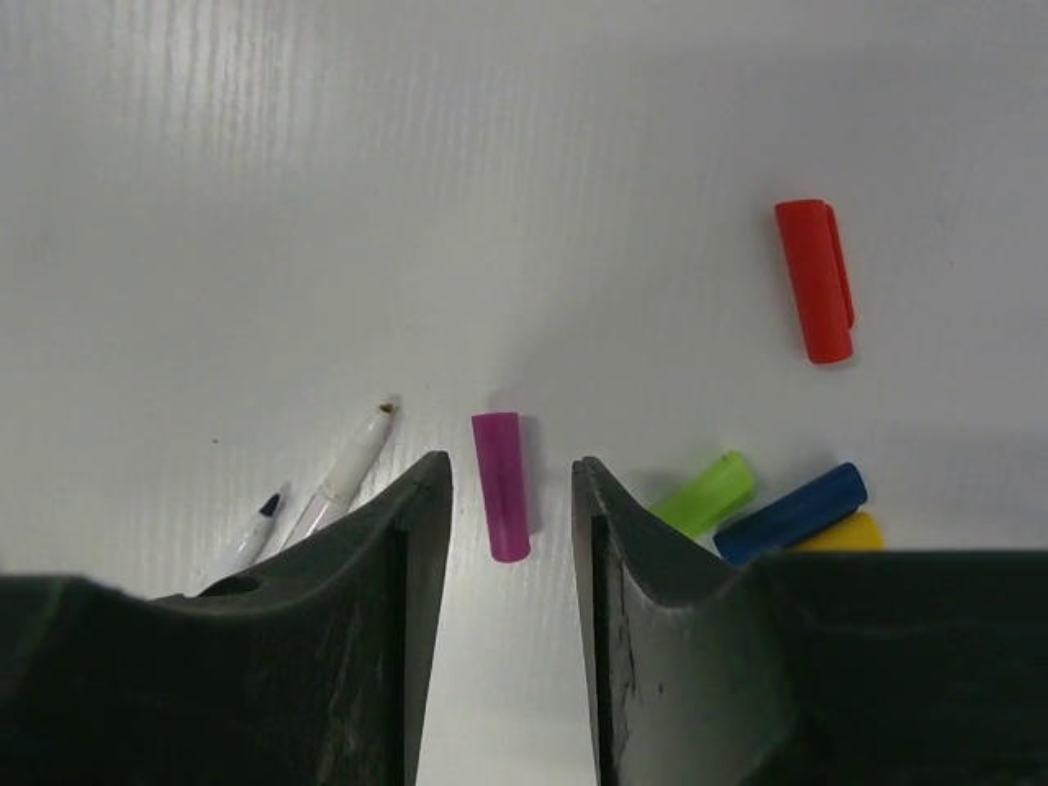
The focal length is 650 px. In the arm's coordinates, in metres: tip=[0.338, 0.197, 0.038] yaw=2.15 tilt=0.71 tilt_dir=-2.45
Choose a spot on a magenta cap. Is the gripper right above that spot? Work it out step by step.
Magenta cap: pixel (496, 429)
Spot straight below the gripper: (535, 431)
Gap right in the image ≈ -0.009 m
Gap up in the image ≈ 0.002 m
Image right, in the arm's axes = (cos(yaw), sin(yaw)) = (cos(2.15), sin(2.15)) = (-0.547, 0.837)
Image up, in the arm's axes = (-sin(yaw), cos(yaw)) = (-0.837, -0.547)
Move = gap right × image right + gap up × image up = -0.009 × (-0.547, 0.837) + 0.002 × (-0.837, -0.547) = (0.003, -0.009) m
Target = tip + move = (0.338, 0.197) + (0.003, -0.009) = (0.341, 0.188) m
Length of the move = √(0.003² + (-0.009)²) = 0.009 m
Lined up (within 0.02 m)? 0.009 < 0.02, so yes
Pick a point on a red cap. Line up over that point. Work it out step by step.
Red cap: pixel (806, 221)
Spot straight below the gripper: (535, 431)
Gap right in the image ≈ 0.066 m
Gap up in the image ≈ 0.056 m
Image right, in the arm's axes = (cos(yaw), sin(yaw)) = (cos(2.15), sin(2.15)) = (-0.547, 0.837)
Image up, in the arm's axes = (-sin(yaw), cos(yaw)) = (-0.837, -0.547)
Move = gap right × image right + gap up × image up = 0.066 × (-0.547, 0.837) + 0.056 × (-0.837, -0.547) = (-0.083, 0.025) m
Target = tip + move = (0.338, 0.197) + (-0.083, 0.025) = (0.255, 0.222) m
Length of the move = √((-0.083)² + 0.025²) = 0.087 m
Lined up to begin with (within 0.02 m)? 0.087 ≥ 0.02, so no
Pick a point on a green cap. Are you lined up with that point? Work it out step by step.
Green cap: pixel (722, 490)
Spot straight below the gripper: (535, 431)
Gap right in the image ≈ 0.050 m
Gap up in the image ≈ -0.013 m
Image right, in the arm's axes = (cos(yaw), sin(yaw)) = (cos(2.15), sin(2.15)) = (-0.547, 0.837)
Image up, in the arm's axes = (-sin(yaw), cos(yaw)) = (-0.837, -0.547)
Move = gap right × image right + gap up × image up = 0.050 × (-0.547, 0.837) + (-0.013) × (-0.837, -0.547) = (-0.016, 0.049) m
Target = tip + move = (0.338, 0.197) + (-0.016, 0.049) = (0.322, 0.246) m
Length of the move = √((-0.016)² + 0.049²) = 0.052 m
Lined up (within 0.02 m)? 0.052 ≥ 0.02, so no
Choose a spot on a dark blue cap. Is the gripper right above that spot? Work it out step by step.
Dark blue cap: pixel (835, 495)
Spot straight below the gripper: (535, 431)
Gap right in the image ≈ 0.079 m
Gap up in the image ≈ -0.014 m
Image right, in the arm's axes = (cos(yaw), sin(yaw)) = (cos(2.15), sin(2.15)) = (-0.547, 0.837)
Image up, in the arm's axes = (-sin(yaw), cos(yaw)) = (-0.837, -0.547)
Move = gap right × image right + gap up × image up = 0.079 × (-0.547, 0.837) + (-0.014) × (-0.837, -0.547) = (-0.031, 0.074) m
Target = tip + move = (0.338, 0.197) + (-0.031, 0.074) = (0.307, 0.271) m
Length of the move = √((-0.031)² + 0.074²) = 0.080 m
Lined up (within 0.02 m)? 0.080 ≥ 0.02, so no
